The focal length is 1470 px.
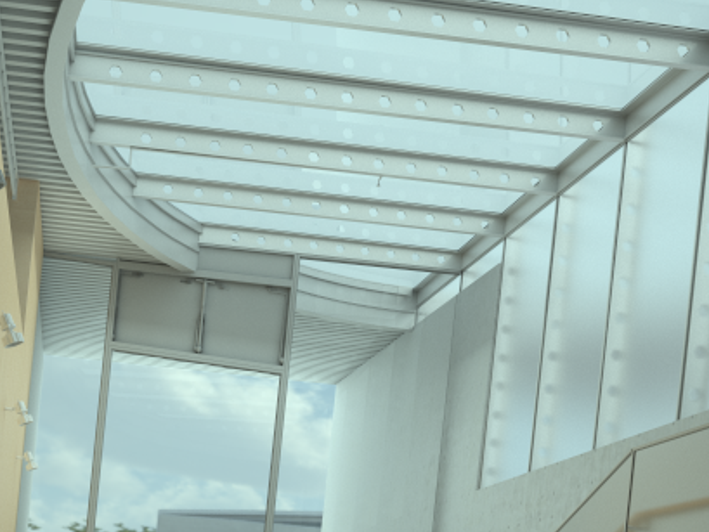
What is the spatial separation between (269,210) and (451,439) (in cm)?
332

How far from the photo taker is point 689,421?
408 inches

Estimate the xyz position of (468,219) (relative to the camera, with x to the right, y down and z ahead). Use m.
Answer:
(1.20, -0.44, 16.17)

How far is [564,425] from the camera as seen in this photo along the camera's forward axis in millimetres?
13143

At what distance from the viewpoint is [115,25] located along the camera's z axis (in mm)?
11716

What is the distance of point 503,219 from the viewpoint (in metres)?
16.2

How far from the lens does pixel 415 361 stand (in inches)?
688

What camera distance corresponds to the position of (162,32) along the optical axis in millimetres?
11797

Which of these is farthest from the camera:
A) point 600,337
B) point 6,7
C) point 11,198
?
point 11,198

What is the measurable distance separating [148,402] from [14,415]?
11.8ft

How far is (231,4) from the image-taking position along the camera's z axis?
10688 millimetres

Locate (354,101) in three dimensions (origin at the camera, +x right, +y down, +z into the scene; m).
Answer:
(0.00, -1.23, 12.54)

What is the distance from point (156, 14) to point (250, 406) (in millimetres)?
6401

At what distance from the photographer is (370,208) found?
15982 millimetres

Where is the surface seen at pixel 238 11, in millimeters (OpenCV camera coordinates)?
(-766, -1602, 10673)

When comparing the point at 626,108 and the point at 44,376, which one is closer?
the point at 626,108

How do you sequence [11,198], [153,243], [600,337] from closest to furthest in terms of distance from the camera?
[600,337], [11,198], [153,243]

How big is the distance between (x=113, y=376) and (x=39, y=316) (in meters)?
1.02

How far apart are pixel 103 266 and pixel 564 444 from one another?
6280 mm

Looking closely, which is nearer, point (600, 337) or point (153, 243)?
point (600, 337)

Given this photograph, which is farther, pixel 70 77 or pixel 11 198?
pixel 11 198

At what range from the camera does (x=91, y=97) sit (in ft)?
43.7

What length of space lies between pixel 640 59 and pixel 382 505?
730cm
